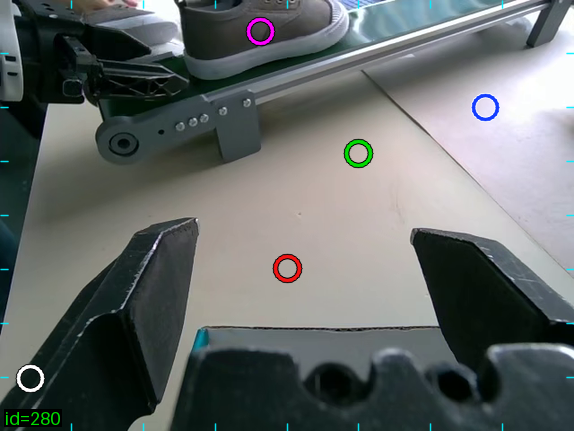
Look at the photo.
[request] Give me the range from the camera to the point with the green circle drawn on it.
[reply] roughly 0.351 metres
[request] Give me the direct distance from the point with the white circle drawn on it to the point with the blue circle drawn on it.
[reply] roughly 0.449 metres
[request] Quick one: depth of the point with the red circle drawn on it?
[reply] roughly 0.257 metres
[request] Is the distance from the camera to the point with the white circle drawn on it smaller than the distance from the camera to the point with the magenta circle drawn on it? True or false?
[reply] true
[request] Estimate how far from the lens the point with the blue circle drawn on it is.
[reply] roughly 0.391 metres
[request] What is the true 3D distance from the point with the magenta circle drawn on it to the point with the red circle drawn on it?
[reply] roughly 0.181 metres
